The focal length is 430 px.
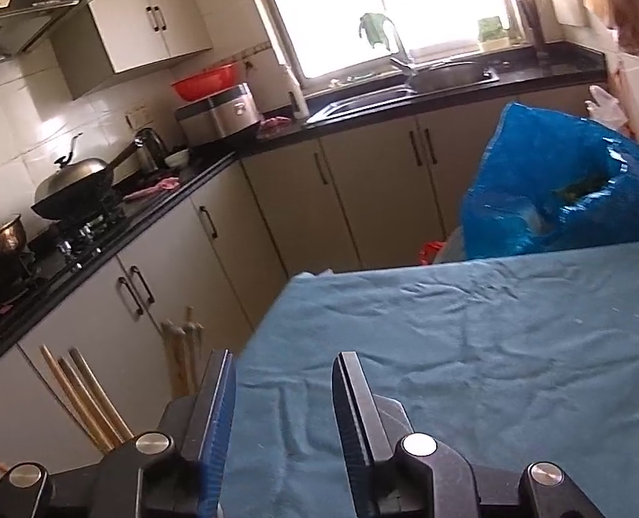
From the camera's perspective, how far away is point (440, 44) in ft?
5.66

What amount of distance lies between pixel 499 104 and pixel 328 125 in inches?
24.11

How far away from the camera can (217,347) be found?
1.44 metres

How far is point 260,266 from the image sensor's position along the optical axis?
1742mm

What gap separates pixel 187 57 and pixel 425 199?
1.40 m

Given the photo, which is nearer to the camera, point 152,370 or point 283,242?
point 152,370

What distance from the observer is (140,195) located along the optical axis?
1426mm

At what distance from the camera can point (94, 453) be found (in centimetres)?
91.2

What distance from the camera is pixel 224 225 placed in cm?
154.2

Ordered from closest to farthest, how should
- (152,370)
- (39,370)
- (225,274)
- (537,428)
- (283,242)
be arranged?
(537,428) < (39,370) < (152,370) < (225,274) < (283,242)

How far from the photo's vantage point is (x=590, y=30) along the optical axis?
1084mm

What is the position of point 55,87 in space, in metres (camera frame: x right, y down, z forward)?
(-1.082, -0.718, 1.423)

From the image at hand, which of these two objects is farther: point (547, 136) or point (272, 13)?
point (272, 13)

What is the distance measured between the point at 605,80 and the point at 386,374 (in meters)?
1.27

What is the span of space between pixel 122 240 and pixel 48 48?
3.501 feet

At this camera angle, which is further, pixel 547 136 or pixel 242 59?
pixel 242 59

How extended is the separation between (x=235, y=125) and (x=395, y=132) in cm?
62.4

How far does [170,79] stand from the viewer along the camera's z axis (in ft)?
6.74

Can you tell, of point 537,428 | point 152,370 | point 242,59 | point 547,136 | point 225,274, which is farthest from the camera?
point 242,59

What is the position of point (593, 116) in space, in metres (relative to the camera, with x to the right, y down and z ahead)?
(0.776, -0.390, 0.967)

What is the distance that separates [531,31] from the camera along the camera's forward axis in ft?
4.74

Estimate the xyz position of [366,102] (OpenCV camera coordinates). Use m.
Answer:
(0.193, -0.615, 1.607)

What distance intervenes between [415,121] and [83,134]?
4.403ft
